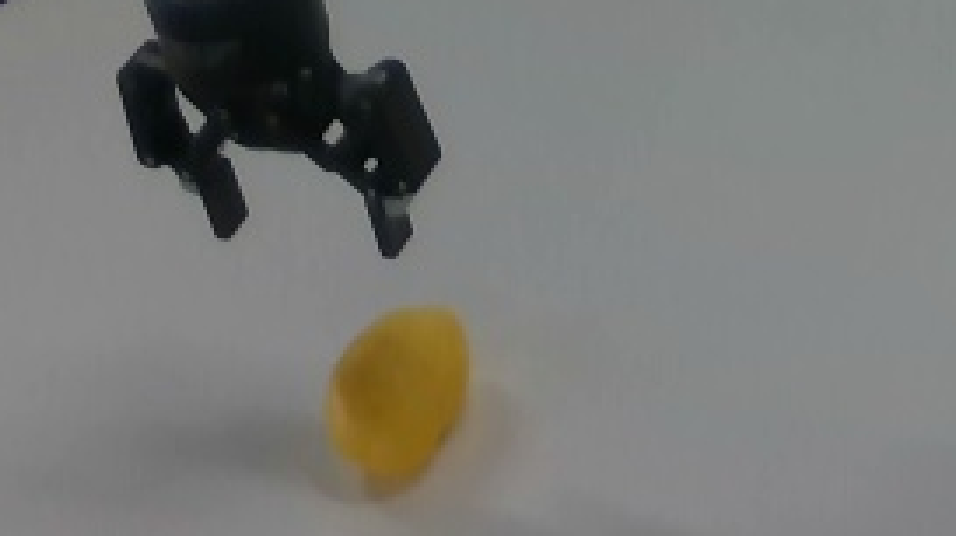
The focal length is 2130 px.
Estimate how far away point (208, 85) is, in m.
0.943
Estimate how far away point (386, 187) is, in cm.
99.0
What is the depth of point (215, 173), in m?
1.033
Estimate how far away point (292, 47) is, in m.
0.946
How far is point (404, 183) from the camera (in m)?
0.976
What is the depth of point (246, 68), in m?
0.938
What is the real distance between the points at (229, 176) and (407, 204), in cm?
10.0
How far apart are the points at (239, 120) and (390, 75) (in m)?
0.081
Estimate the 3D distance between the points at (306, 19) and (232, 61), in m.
0.038
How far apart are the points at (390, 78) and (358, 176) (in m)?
0.054
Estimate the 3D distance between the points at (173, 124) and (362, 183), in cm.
11.4
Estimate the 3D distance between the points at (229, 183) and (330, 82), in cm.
11.4
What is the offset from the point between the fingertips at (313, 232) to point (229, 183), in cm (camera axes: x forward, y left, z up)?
0.7, 4.3, 2.3
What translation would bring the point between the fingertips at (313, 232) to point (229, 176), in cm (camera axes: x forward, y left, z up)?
0.6, 4.3, 2.7
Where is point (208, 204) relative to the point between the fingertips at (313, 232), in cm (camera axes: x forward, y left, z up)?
-0.5, 5.0, 1.4
